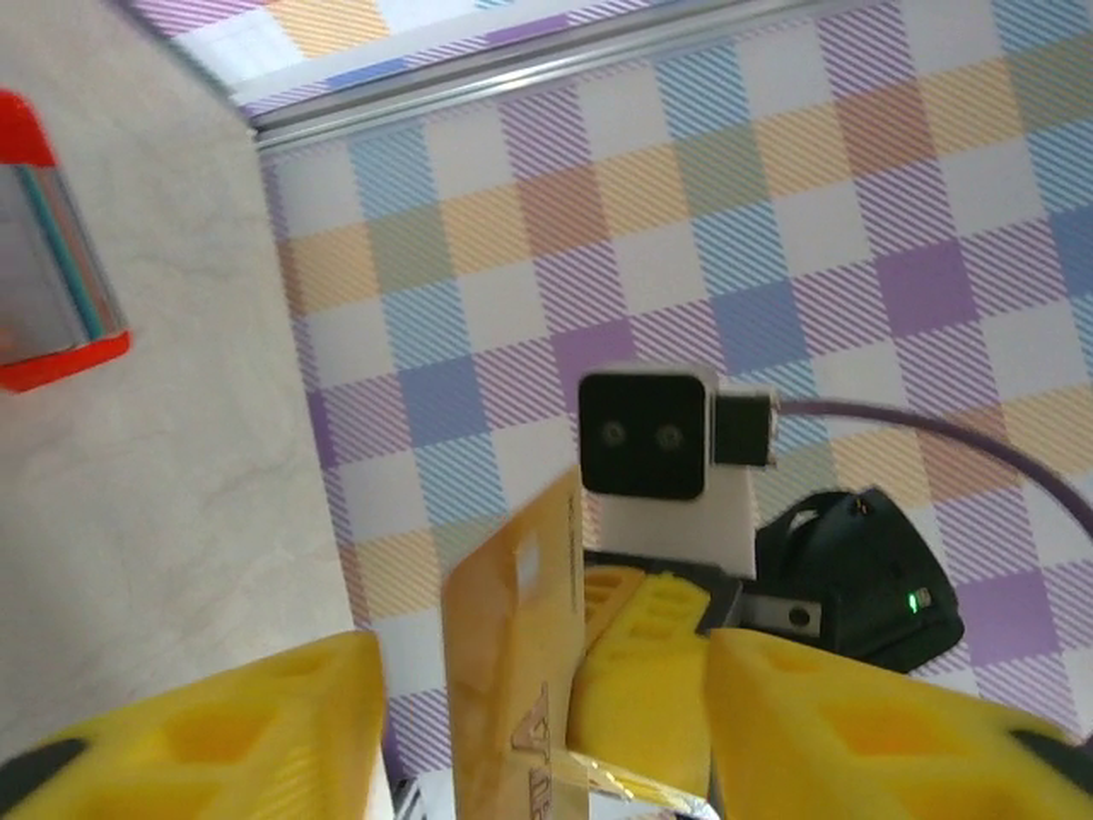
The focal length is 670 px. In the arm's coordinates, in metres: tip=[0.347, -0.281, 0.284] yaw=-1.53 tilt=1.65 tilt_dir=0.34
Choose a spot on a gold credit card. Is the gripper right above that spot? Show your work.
Gold credit card: pixel (504, 650)
Spot straight below the gripper: (473, 683)
Gap right in the picture ≈ -0.001 m
Gap up in the picture ≈ 0.008 m
Picture right, in the arm's axes = (cos(yaw), sin(yaw)) = (cos(-1.53), sin(-1.53)) = (0.041, -0.999)
Picture up, in the arm's axes = (-sin(yaw), cos(yaw)) = (0.999, 0.041)
Move = gap right × picture right + gap up × picture up = -0.001 × (0.041, -0.999) + 0.008 × (0.999, 0.041) = (0.008, 0.001) m
New position = tip + move = (0.347, -0.281) + (0.008, 0.001) = (0.355, -0.280) m
Distance to move = √(0.008² + 0.001²) = 0.008 m
Lined up (within 0.02 m)? 0.008 < 0.02, so yes
